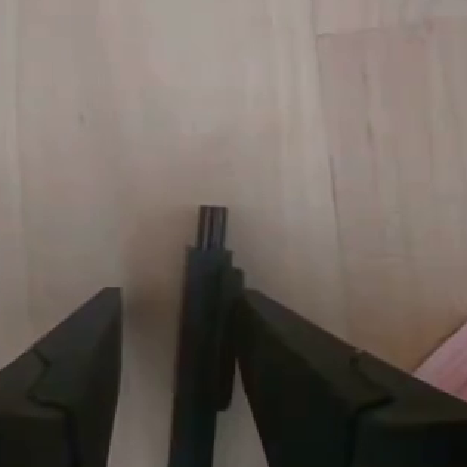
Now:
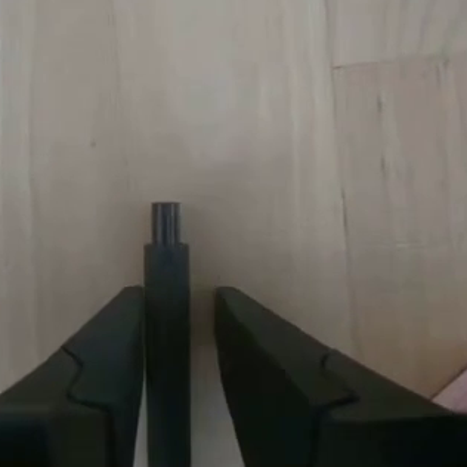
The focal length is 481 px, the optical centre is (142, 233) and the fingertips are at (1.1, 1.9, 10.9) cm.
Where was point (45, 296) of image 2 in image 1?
[37, 281]
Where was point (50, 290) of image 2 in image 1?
[42, 275]
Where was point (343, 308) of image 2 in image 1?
[331, 279]
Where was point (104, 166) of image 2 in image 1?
[93, 150]
